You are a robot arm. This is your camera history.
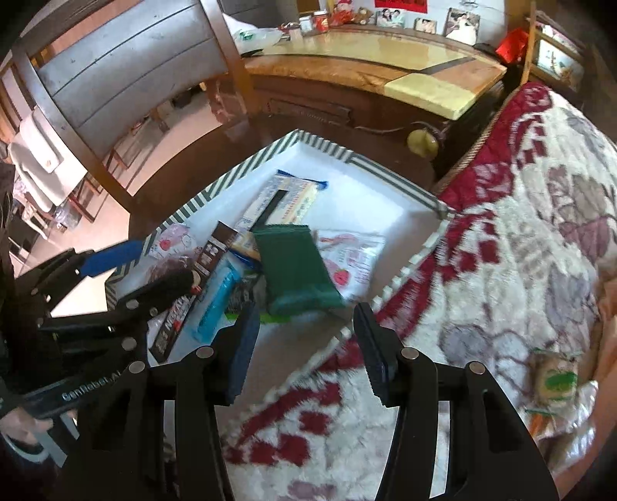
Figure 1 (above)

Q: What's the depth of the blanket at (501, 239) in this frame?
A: It's 201 millimeters away.
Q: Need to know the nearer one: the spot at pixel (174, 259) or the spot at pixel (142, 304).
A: The spot at pixel (142, 304), I think.
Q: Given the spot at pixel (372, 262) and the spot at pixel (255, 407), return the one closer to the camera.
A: The spot at pixel (255, 407) is closer to the camera.
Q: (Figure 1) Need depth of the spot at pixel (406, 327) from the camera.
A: Approximately 183 millimeters.
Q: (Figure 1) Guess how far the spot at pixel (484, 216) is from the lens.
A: Somewhere near 222 millimeters.
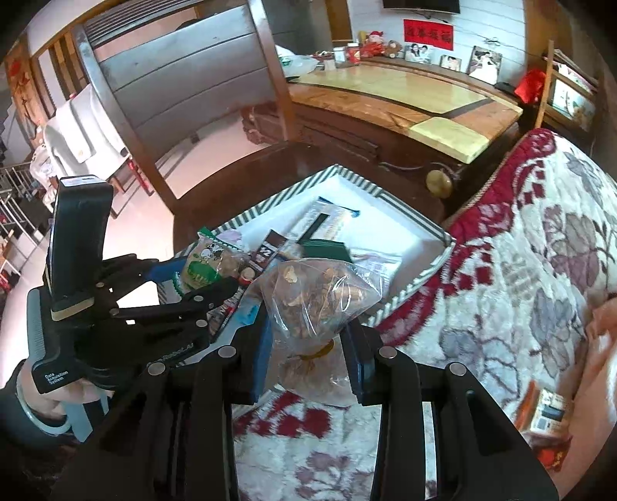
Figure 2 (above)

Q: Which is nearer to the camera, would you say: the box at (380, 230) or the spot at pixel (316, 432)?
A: The spot at pixel (316, 432) is nearer the lens.
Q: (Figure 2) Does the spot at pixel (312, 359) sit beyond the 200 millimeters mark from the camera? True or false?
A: False
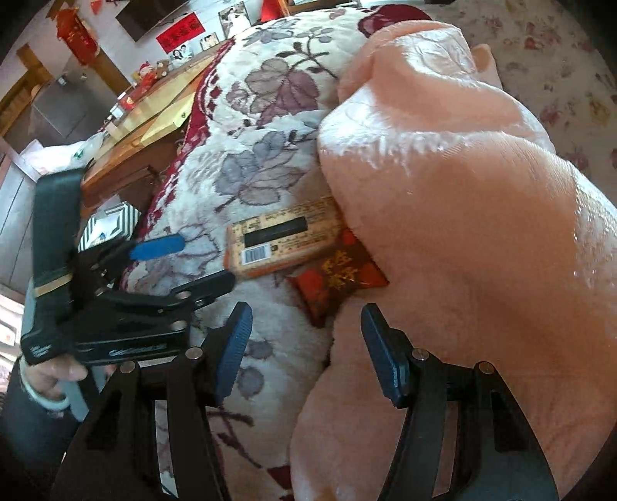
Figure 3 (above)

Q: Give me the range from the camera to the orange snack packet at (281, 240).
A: About 207 millimeters.
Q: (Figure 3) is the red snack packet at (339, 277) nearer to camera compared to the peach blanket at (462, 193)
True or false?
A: False
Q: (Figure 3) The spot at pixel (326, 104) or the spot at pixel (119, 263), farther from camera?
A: The spot at pixel (326, 104) is farther.
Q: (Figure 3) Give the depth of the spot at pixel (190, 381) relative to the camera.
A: 61 millimeters from the camera.
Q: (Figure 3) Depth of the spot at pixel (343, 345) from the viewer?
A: I'd say 160 millimeters.
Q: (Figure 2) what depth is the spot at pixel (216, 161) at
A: Maybe 1447 millimeters.
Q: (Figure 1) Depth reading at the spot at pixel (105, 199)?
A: Roughly 1285 millimeters from the viewpoint.
